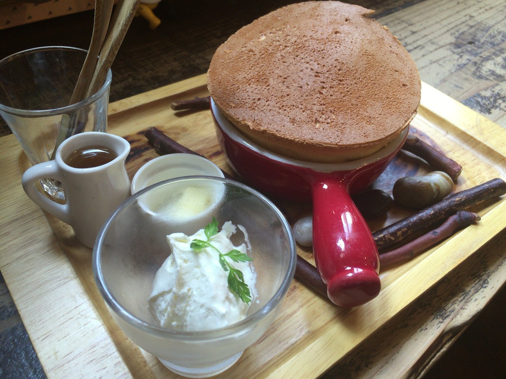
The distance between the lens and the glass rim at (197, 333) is 0.30 metres.
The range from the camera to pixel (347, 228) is 0.38 metres.
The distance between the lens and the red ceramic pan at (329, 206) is 0.39 metres.
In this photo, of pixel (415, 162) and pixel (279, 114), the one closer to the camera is pixel (279, 114).
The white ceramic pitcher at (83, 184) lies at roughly 0.38 metres from the camera.
